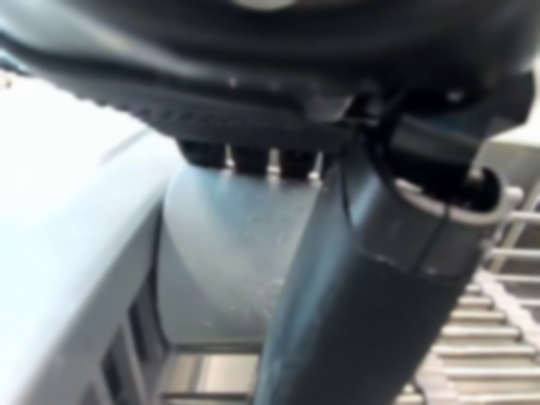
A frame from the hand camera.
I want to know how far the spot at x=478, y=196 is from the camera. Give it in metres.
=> Approximately 0.055 m.
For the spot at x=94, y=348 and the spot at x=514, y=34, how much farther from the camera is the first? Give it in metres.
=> It's 0.044 m farther away.
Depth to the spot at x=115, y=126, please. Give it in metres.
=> 0.205 m from the camera.
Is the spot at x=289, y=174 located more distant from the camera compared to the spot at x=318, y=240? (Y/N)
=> Y
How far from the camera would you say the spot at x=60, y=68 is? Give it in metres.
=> Around 0.056 m.
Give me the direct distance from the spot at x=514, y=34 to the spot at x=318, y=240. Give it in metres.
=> Somewhere around 0.043 m.
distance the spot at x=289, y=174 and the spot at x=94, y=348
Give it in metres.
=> The distance is about 0.077 m.
